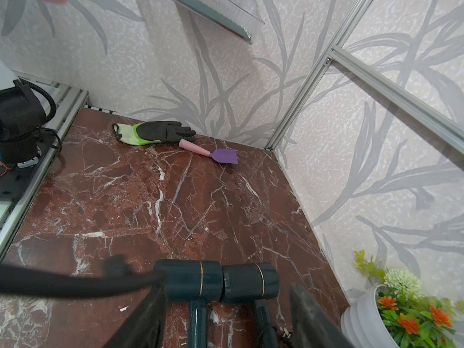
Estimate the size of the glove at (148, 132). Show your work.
Actual size: about 23.5 cm
Endpoints: (115, 135), (193, 130)
Size in pixels = sqrt((193 - 115)^2 + (135 - 130)^2) = 78 px
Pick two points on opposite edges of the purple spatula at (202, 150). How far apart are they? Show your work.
Actual size: about 19.6 cm
Endpoints: (179, 146), (237, 158)
Size in pixels = sqrt((237 - 179)^2 + (158 - 146)^2) = 59 px
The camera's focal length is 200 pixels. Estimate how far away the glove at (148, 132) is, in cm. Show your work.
Depth = focal length * actual size / size in pixels = 200 * 23.5 / 78 = 60.3 cm
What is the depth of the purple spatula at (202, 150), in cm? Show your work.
Depth = focal length * actual size / size in pixels = 200 * 19.6 / 59 = 66.4 cm
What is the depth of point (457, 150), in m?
0.40
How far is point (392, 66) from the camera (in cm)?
52.0
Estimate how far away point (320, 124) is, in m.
0.70
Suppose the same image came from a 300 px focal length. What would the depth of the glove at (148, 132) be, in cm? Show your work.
Depth = focal length * actual size / size in pixels = 300 * 23.5 / 78 = 90.4 cm
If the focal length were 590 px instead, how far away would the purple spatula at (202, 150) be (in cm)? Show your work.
Depth = focal length * actual size / size in pixels = 590 * 19.6 / 59 = 196.0 cm
